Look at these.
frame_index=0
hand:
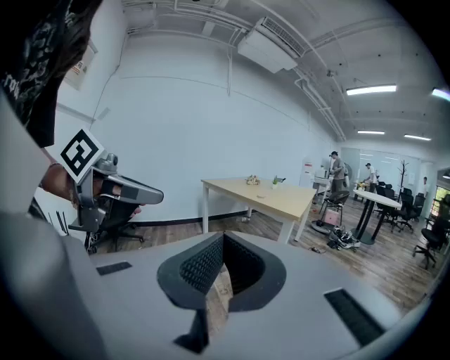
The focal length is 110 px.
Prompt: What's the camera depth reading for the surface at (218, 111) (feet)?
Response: Roughly 4.7 feet.

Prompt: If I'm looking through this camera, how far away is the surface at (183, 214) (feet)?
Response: Roughly 4.9 feet.

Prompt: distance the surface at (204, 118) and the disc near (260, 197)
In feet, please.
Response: Roughly 4.3 feet.

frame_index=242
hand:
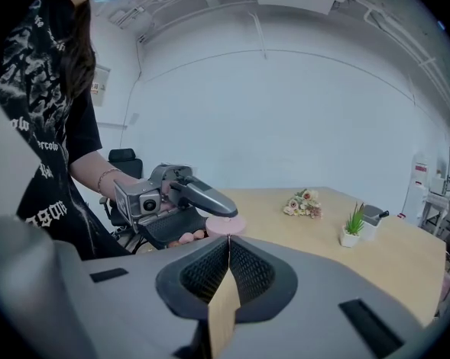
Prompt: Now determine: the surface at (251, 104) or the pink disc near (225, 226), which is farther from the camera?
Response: The surface at (251, 104).

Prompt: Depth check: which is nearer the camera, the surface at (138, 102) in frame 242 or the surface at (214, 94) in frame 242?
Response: The surface at (214, 94) in frame 242.

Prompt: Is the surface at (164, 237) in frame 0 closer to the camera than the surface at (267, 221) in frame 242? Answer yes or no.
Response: No.

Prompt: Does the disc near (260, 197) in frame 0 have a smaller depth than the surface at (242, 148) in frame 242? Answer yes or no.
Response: Yes.

